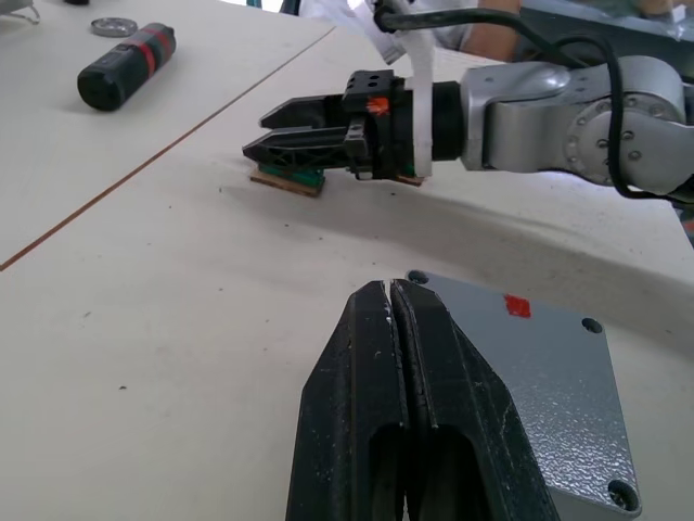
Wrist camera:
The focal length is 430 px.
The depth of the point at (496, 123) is 25.3 centimeters.
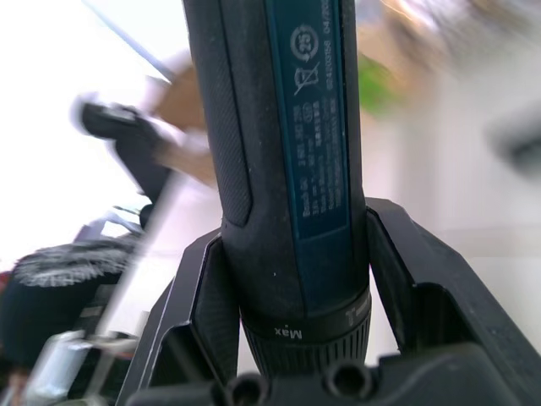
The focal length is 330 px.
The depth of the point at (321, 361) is 8.1 centimeters.
